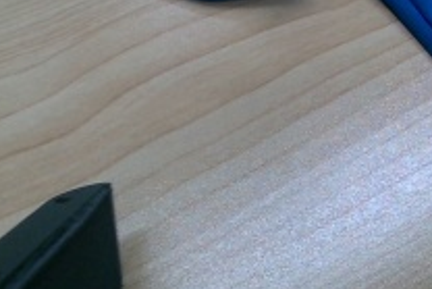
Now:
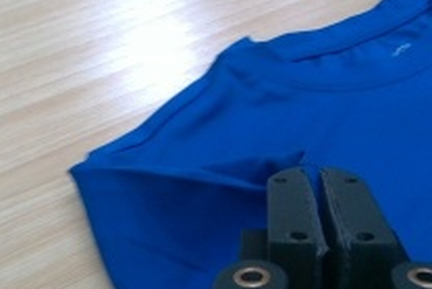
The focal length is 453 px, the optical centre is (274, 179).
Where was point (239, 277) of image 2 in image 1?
on the gripper
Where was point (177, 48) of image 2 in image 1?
out of view
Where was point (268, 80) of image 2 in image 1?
out of view
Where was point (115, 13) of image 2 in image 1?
out of view
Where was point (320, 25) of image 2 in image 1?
out of view
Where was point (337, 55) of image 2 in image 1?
out of view
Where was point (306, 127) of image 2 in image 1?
out of view
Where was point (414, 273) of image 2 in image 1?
on the gripper
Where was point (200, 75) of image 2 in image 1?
out of view
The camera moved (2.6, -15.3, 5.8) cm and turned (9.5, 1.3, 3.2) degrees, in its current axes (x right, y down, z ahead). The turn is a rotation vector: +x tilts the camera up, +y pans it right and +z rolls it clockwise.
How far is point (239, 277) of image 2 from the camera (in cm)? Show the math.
Match in image 1: it moves with the camera, so can't triangulate
Depth by eye: about 7.3 cm
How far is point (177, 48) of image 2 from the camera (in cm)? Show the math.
Match in image 1: out of view, so can't triangulate
Depth by eye: about 23.6 cm
